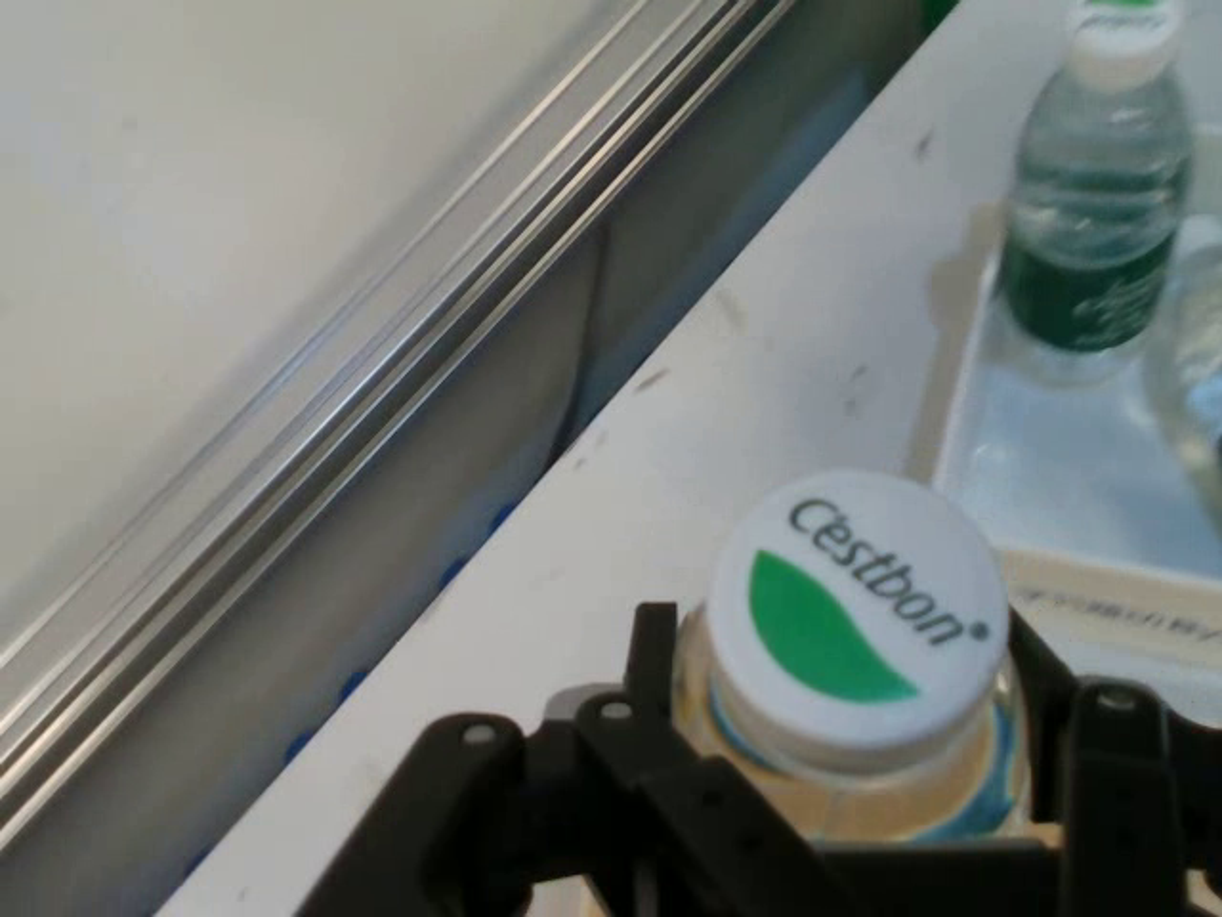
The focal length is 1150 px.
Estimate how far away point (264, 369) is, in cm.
65.5
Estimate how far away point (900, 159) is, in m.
0.586
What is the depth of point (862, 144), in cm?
59.7
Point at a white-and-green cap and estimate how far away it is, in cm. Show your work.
Position in the image: (860, 610)
Edges: (714, 583), (1002, 662)
Span in the image = sqrt((1002 - 714)**2 + (662 - 583)**2) = 299 px
Physical span ~ 3.6 cm
Distance from the camera = focal length * physical span / span in the image = 1150 * 3.6 / 299 = 13.8 cm
